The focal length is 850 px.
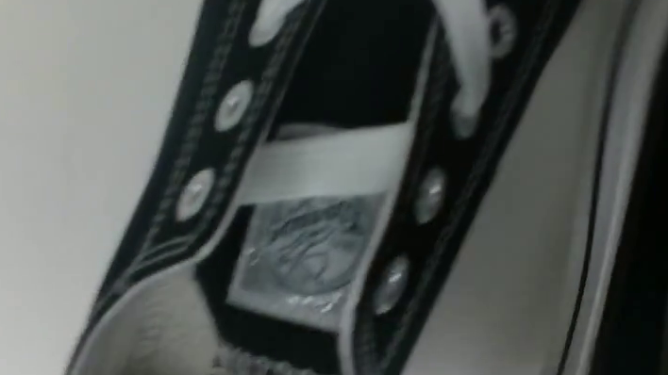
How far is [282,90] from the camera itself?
0.16 metres

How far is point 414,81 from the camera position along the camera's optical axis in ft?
0.51

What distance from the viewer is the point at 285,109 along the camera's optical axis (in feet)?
0.52

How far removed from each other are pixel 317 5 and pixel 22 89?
0.470 ft

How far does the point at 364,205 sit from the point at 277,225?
0.02m

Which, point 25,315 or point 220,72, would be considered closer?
point 220,72

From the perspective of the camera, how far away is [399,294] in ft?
0.53

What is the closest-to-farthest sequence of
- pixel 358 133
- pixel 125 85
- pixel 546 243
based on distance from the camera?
pixel 358 133 → pixel 546 243 → pixel 125 85

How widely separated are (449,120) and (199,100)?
2.01 inches

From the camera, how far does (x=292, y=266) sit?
16.1 cm

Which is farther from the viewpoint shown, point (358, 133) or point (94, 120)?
point (94, 120)

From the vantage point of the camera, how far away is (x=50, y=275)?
27.0cm

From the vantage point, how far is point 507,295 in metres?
0.24

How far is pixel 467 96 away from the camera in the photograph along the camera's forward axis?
0.16 meters

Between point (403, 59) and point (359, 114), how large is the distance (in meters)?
0.01

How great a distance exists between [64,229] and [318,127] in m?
0.14

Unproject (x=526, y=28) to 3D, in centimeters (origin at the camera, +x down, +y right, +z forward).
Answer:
(-3.0, 3.7, 16.1)

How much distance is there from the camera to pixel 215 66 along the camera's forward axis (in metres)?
0.17

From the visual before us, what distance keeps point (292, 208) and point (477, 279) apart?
0.10 metres

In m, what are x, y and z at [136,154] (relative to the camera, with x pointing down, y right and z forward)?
(-0.010, -0.059, 0.262)

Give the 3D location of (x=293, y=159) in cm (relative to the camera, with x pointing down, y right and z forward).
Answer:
(-0.5, -0.7, 15.6)

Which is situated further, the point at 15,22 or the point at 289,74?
the point at 15,22

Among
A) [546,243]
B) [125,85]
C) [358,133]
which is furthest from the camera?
[125,85]
